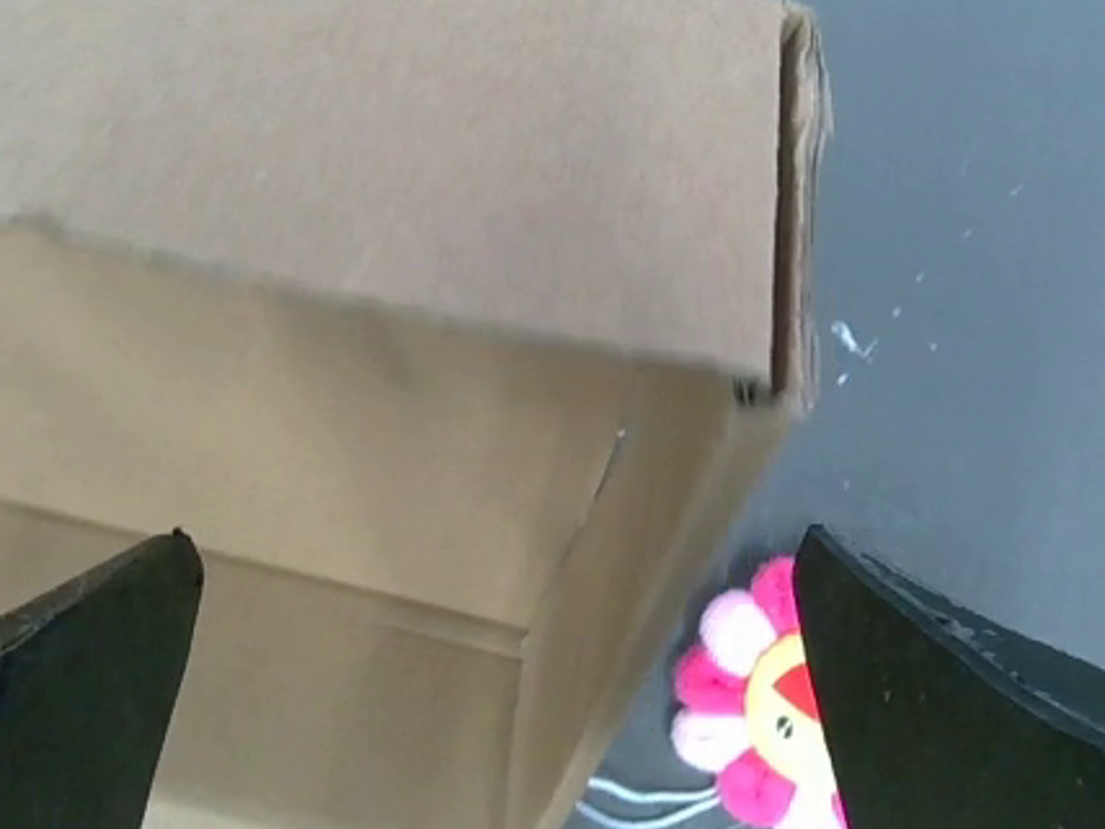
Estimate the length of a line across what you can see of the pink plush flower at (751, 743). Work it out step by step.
Actual size ~ 5.8 cm
Edge pixels: (722, 594), (768, 827)
Size in pixels = sqrt((768 - 722)**2 + (827 - 594)**2) = 237 px
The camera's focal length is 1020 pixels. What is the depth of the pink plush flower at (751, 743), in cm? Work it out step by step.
Distance from the camera = focal length * actual size / size in pixels = 1020 * 5.8 / 237 = 25.0 cm
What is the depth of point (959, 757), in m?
0.097
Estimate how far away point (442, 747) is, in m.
0.249
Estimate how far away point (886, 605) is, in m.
0.116
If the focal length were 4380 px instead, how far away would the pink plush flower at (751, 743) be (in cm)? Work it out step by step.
Distance from the camera = focal length * actual size / size in pixels = 4380 * 5.8 / 237 = 107.2 cm
